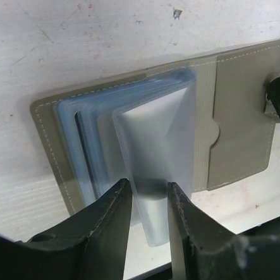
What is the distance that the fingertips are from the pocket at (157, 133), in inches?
1.2 in
